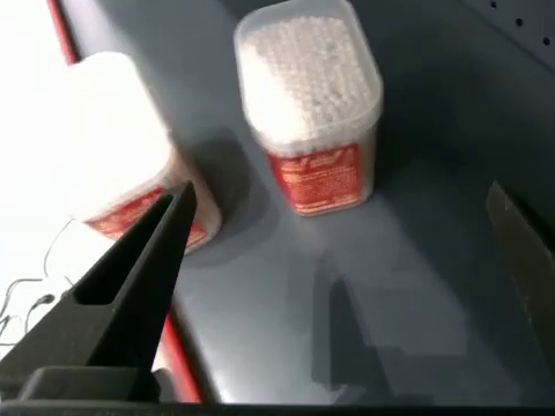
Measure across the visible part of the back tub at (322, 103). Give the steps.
Real span ≈ 6.6 cm
Edges: (247, 122), (383, 88)
Apparent span = sqrt((383 - 247)^2 + (122 - 88)^2) = 140 px
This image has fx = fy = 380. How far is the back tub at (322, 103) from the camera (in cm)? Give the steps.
Distance = focal length * real span / apparent span = 380 * 6.6 / 140 = 17.9 cm
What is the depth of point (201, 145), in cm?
27.9
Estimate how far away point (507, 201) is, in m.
0.112
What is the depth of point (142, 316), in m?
0.090
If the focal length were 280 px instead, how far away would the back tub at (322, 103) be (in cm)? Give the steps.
Distance = focal length * real span / apparent span = 280 * 6.6 / 140 = 13.2 cm
